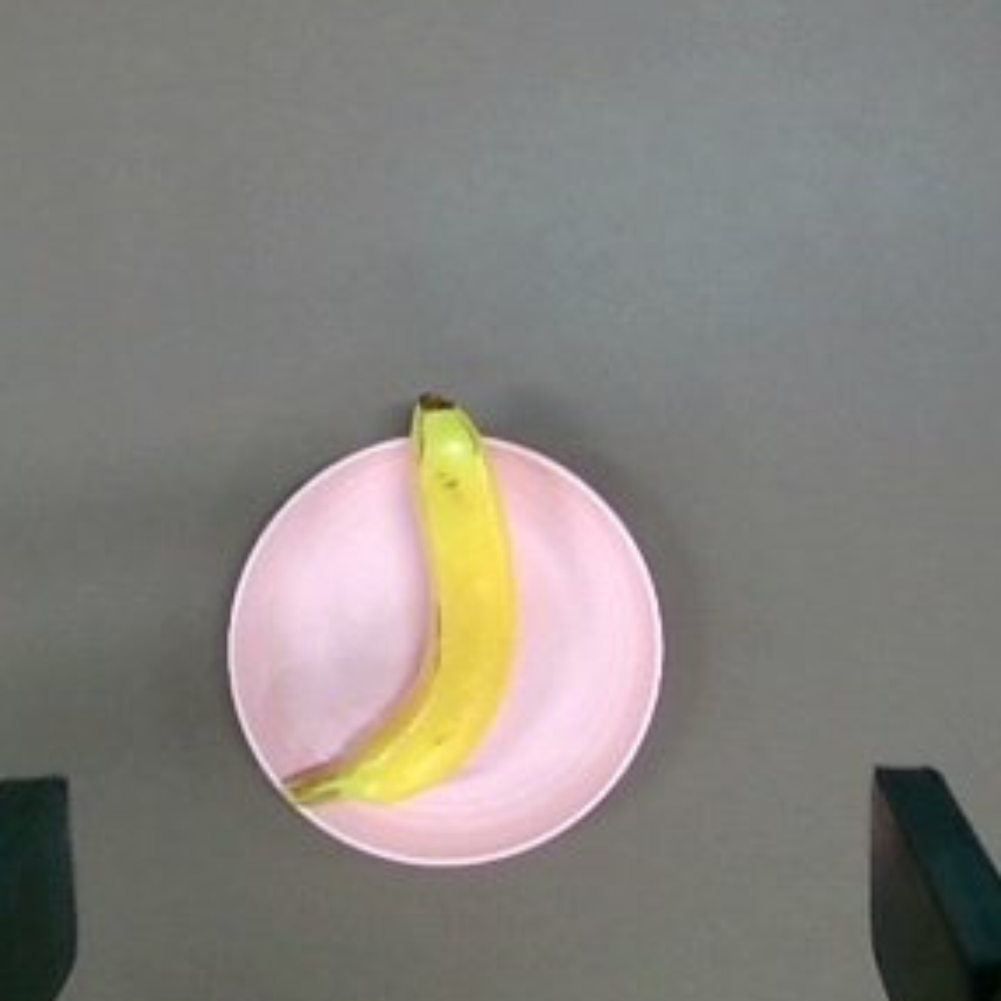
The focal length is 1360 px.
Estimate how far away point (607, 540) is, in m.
0.623
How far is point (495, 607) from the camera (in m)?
0.600
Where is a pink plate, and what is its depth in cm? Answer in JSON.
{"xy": [330, 603], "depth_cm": 62.9}
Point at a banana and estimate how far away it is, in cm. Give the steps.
Location: (449, 708)
Endpoints: (373, 800), (489, 466)
Span in pixels = sqrt((489 - 373)^2 + (800 - 466)^2) = 354 px
Actual span: about 16.0 cm
Distance = focal length * actual span / span in pixels = 1360 * 16.0 / 354 = 61.5 cm
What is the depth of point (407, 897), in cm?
63.8
